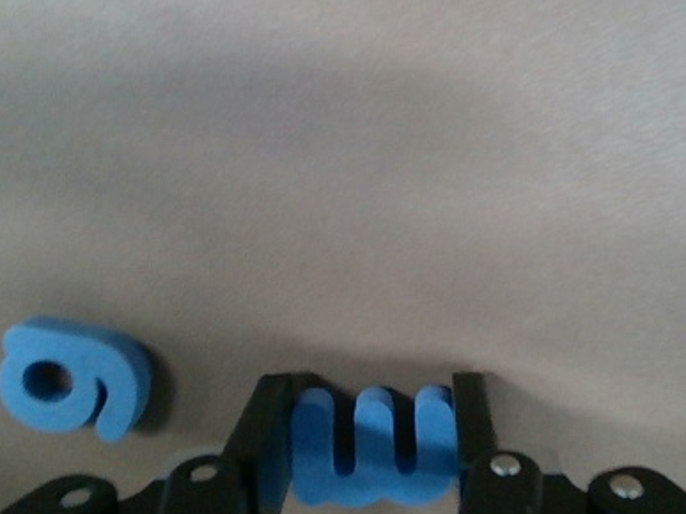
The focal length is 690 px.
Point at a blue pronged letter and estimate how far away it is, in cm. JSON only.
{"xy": [371, 447], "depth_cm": 14.5}
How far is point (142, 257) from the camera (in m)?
0.16
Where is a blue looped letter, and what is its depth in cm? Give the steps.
Pixel: (73, 376)
Endpoints: (67, 431), (83, 324)
Apparent size = √((83 − 67)² + (431 − 324)²) = 108 px
True size ≈ 2.4 cm
Depth = focal length × true size / apparent size = 690 × 2.4 / 108 = 15.3 cm
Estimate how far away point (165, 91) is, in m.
0.16
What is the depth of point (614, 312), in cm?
15.4
